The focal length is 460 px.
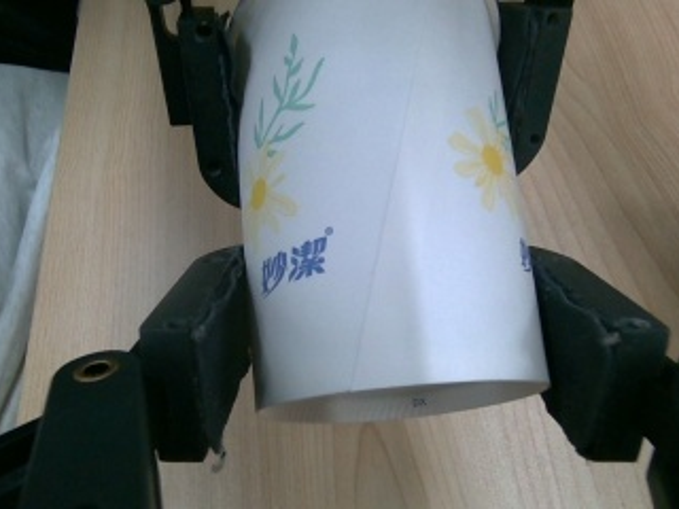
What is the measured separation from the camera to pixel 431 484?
0.152m

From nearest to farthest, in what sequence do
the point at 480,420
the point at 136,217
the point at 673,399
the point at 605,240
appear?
the point at 673,399 → the point at 480,420 → the point at 605,240 → the point at 136,217

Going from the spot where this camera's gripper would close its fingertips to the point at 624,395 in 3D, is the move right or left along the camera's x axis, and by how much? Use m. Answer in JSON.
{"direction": "right", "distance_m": 0.032}

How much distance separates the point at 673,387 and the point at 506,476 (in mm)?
105

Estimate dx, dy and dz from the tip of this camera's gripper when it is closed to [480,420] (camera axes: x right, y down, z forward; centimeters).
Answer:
(3.9, 5.1, 4.7)

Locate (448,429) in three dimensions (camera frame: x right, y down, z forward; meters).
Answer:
(0.038, 0.060, 0.159)

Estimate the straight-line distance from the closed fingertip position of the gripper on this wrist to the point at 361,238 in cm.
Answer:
4.8

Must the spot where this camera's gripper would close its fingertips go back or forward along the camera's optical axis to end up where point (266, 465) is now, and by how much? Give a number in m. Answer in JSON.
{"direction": "forward", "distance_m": 0.046}

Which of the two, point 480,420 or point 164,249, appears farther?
point 164,249

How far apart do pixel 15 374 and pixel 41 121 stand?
0.148 meters

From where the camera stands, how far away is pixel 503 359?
68 mm

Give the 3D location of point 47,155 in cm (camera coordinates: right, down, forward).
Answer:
(-15.6, -5.3, 24.6)

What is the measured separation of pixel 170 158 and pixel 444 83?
0.580 ft

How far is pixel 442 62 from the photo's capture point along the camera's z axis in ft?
0.238

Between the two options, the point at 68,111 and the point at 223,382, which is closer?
the point at 223,382

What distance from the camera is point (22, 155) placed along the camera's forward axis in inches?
9.51

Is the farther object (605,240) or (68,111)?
(68,111)

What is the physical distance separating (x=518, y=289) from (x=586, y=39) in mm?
220

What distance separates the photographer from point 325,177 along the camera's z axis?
6.9cm

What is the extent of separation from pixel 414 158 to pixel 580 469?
0.449 feet

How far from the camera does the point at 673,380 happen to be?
63 millimetres

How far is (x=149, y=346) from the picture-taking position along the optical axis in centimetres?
6.5

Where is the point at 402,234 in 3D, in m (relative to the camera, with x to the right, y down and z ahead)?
(0.009, -0.003, 0.065)

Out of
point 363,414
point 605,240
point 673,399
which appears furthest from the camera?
point 605,240

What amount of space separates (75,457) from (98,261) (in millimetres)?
165

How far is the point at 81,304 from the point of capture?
190mm

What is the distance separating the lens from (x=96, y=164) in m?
0.221
